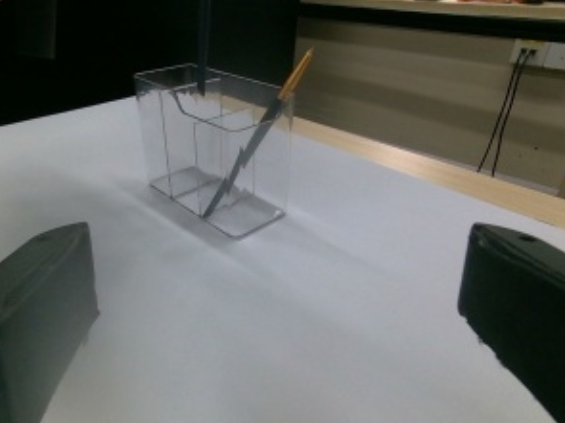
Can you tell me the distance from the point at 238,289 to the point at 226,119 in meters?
0.127

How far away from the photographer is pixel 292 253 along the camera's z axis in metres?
0.299

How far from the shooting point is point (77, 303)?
0.078 meters

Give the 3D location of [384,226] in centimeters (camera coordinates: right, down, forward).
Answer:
(7.8, 1.2, 33.3)

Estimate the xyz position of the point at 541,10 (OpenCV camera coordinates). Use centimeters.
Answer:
(65.5, -51.4, 113.0)

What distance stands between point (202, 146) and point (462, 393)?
21.2 centimetres

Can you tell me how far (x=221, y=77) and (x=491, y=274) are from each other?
0.978 ft

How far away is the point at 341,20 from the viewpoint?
4.903 feet

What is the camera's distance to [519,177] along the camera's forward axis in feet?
4.685

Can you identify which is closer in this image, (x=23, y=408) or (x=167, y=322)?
(x=23, y=408)

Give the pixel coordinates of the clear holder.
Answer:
[257, 190]

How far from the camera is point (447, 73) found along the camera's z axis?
4.646 ft

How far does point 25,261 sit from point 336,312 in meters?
0.203

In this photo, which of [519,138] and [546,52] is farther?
[519,138]

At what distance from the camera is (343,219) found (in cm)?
34.1

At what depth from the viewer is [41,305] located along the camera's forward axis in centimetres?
6.5

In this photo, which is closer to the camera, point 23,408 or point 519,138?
point 23,408

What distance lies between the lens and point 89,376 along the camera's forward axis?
0.201 m
